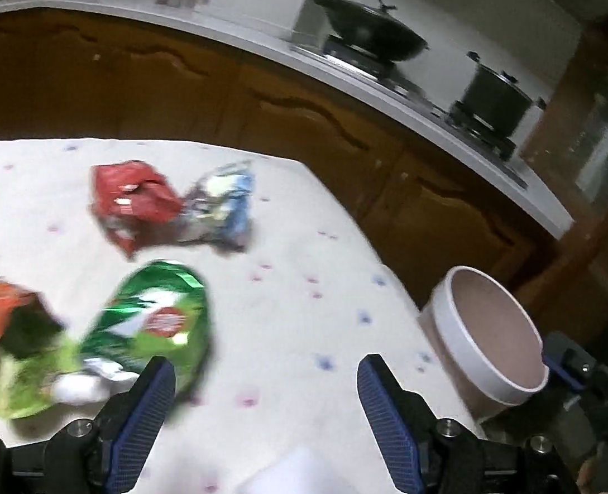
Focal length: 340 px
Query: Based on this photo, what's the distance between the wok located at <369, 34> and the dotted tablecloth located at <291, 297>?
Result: about 87.6 centimetres
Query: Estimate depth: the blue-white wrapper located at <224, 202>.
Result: about 28.1 centimetres
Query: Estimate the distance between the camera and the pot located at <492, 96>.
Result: about 83.7 centimetres
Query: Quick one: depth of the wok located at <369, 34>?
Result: about 84.4 centimetres
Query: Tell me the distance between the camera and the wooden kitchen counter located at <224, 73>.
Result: about 79.6 centimetres
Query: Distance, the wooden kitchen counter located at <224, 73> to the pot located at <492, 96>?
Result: about 75.8 centimetres
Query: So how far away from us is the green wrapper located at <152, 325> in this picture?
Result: about 18.1 centimetres
